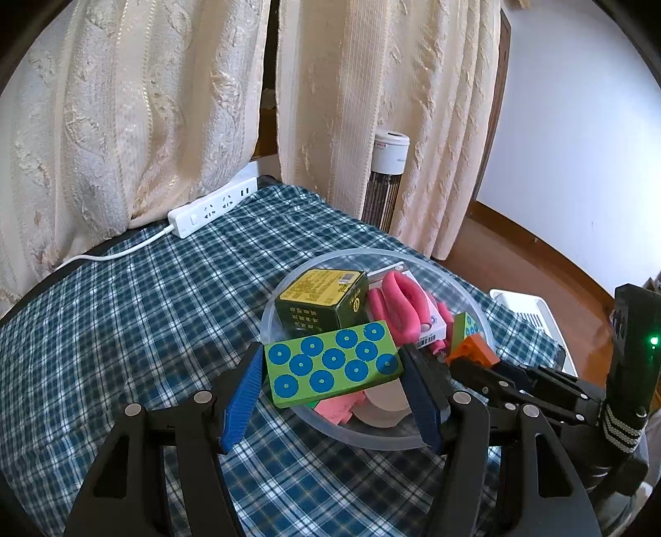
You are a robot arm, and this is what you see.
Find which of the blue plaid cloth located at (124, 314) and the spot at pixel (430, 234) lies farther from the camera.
spot at pixel (430, 234)

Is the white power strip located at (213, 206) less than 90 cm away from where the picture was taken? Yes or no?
Yes.

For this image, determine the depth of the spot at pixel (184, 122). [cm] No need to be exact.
33

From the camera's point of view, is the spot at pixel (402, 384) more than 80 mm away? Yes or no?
Yes.

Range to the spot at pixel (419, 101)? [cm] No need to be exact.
62

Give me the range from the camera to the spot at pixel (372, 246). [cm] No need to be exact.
37

